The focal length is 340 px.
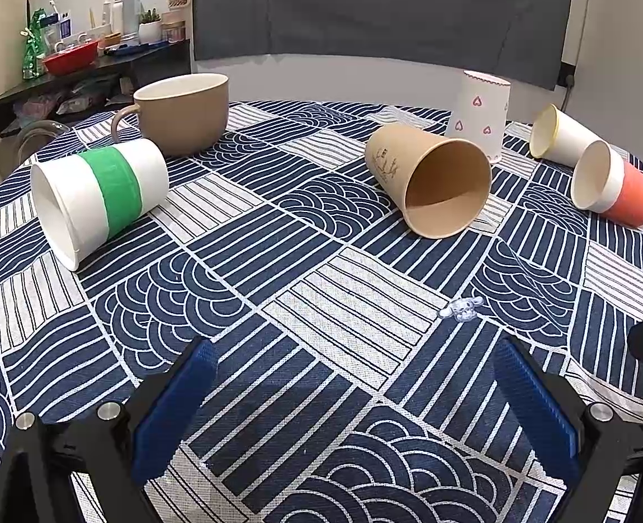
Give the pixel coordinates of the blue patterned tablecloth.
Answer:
(331, 302)

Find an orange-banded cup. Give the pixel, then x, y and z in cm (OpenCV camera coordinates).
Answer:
(615, 185), at (26.4, -6.6, 22.2)

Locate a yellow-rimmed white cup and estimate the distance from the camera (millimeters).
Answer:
[562, 137], 312 millimeters

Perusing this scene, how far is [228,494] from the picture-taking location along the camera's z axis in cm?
10.6

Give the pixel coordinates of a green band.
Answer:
[122, 188]

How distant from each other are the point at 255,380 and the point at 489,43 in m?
1.080

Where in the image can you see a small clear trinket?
[461, 309]

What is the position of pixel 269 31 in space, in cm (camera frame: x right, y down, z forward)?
(-16.2, -63.7, 80.2)

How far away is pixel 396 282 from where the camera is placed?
194 mm

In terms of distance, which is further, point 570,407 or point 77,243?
point 77,243

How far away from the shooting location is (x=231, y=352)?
0.156 m

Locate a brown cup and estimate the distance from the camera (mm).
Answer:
(430, 179), 252 mm

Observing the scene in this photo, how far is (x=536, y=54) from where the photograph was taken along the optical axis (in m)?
0.781

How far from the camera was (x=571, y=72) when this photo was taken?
0.802 meters

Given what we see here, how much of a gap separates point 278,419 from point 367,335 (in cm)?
6.1

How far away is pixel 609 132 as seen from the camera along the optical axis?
693 mm

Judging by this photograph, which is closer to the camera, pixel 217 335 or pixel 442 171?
pixel 217 335

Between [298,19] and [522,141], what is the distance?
2.338 feet

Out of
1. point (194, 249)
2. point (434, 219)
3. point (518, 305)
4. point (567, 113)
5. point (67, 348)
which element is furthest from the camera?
point (567, 113)

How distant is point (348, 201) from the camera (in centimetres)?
25.8

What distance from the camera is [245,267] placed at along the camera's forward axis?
7.89 inches

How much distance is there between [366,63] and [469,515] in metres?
1.012

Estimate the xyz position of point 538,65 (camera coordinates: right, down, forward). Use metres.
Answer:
(0.684, -0.627, 0.805)
